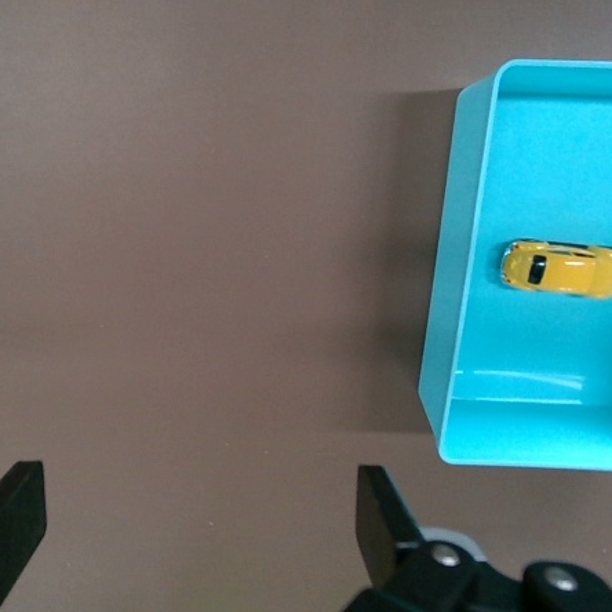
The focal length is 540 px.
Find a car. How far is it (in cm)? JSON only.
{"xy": [563, 269], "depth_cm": 46.8}
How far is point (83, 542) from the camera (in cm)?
60.8
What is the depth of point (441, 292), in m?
0.476
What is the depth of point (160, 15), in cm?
46.0
